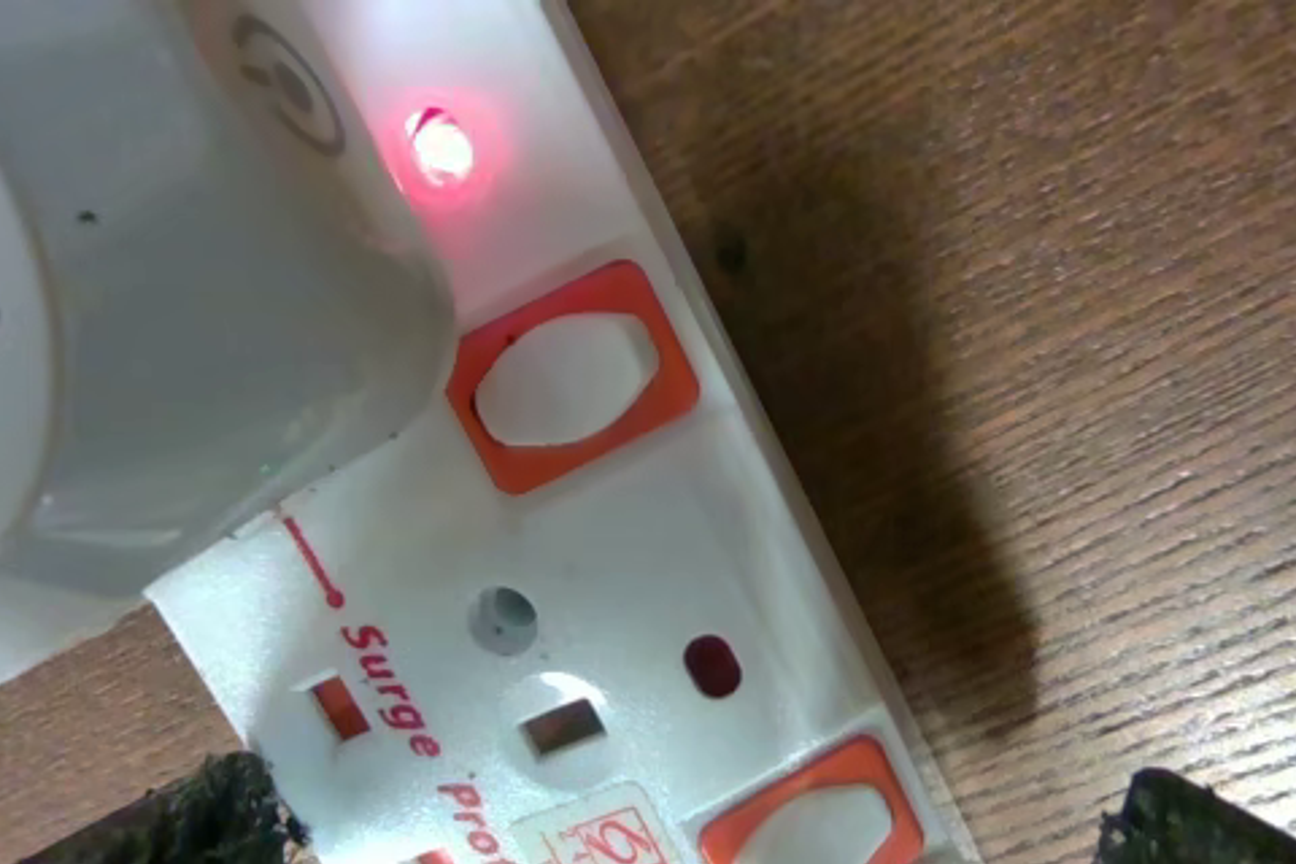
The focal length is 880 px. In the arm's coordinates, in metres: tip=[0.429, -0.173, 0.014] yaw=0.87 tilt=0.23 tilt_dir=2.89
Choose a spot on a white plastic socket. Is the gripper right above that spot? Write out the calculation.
White plastic socket: pixel (660, 673)
Where the gripper would land: (703, 805)
Gap right in the picture: about -0.004 m
Gap up in the picture: about 0.017 m
Picture right, in the arm's axes = (cos(yaw), sin(yaw)) = (cos(0.87), sin(0.87)) = (0.645, 0.764)
Picture up, in the arm's axes = (-sin(yaw), cos(yaw)) = (-0.764, 0.645)
Move = gap right * picture right + gap up * picture up = -0.004 * (0.645, 0.764) + 0.017 * (-0.764, 0.645) = (-0.016, 0.008) m
Target = tip + move = (0.429, -0.173) + (-0.016, 0.008) = (0.413, -0.165) m
Distance to move = sqrt((-0.016)^2 + 0.008^2) = 0.018 m
Lined up (within 0.02 m)? 0.018 < 0.02, so yes
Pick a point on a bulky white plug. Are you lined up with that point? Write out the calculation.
Bulky white plug: pixel (66, 298)
Where the gripper would land: (703, 805)
Gap right in the picture: about -0.032 m
Gap up in the picture: about 0.054 m
Picture right, in the arm's axes = (cos(yaw), sin(yaw)) = (cos(0.87), sin(0.87)) = (0.645, 0.764)
Picture up, in the arm's axes = (-sin(yaw), cos(yaw)) = (-0.764, 0.645)
Move = gap right * picture right + gap up * picture up = -0.032 * (0.645, 0.764) + 0.054 * (-0.764, 0.645) = (-0.062, 0.010) m
Target = tip + move = (0.429, -0.173) + (-0.062, 0.010) = (0.367, -0.163) m
Distance to move = sqrt((-0.062)^2 + 0.010^2) = 0.063 m
Lined up (within 0.02 m)? 0.063 >= 0.02, so no
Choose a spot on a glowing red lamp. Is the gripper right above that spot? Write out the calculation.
Glowing red lamp: pixel (436, 144)
Where the gripper would land: (703, 805)
Gap right in the picture: about -0.023 m
Gap up in the picture: about 0.067 m
Picture right, in the arm's axes = (cos(yaw), sin(yaw)) = (cos(0.87), sin(0.87)) = (0.645, 0.764)
Picture up, in the arm's axes = (-sin(yaw), cos(yaw)) = (-0.764, 0.645)
Move = gap right * picture right + gap up * picture up = -0.023 * (0.645, 0.764) + 0.067 * (-0.764, 0.645) = (-0.066, 0.026) m
Target = tip + move = (0.429, -0.173) + (-0.066, 0.026) = (0.363, -0.147) m
Distance to move = sqrt((-0.066)^2 + 0.026^2) = 0.071 m
Lined up (within 0.02 m)? 0.071 >= 0.02, so no
